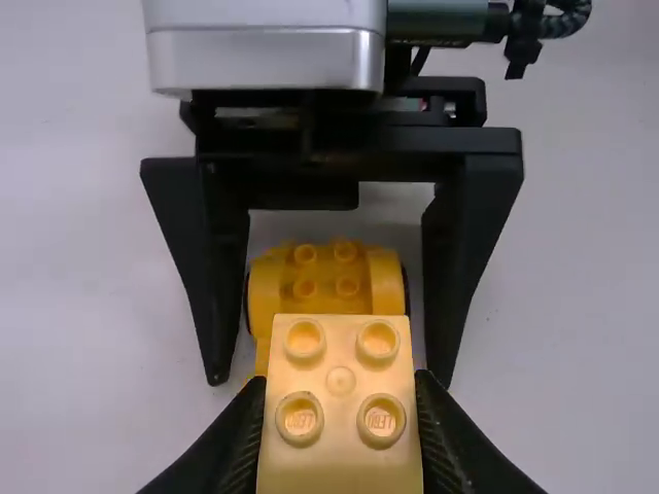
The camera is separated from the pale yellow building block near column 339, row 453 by 3.1in.
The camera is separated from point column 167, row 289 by 7.2in.
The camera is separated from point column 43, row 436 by 5.7in.
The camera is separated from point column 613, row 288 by 6.9in.
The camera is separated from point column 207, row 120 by 5.2in.
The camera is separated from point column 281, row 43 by 3.1in.
